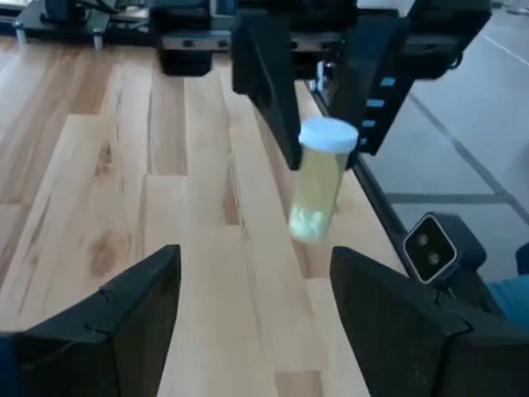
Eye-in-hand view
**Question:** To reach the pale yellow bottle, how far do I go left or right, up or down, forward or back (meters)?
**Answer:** 0.035 to the right, 0.028 up and 0.072 forward

